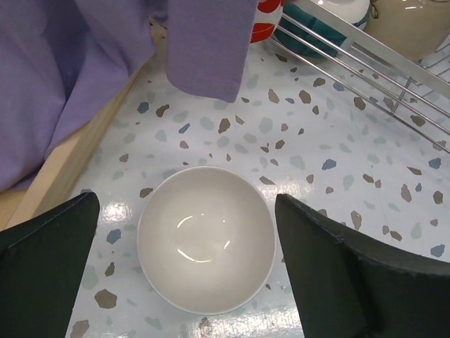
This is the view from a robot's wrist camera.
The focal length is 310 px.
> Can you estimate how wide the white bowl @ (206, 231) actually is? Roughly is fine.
roughly 11 centimetres
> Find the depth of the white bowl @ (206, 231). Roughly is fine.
roughly 32 centimetres
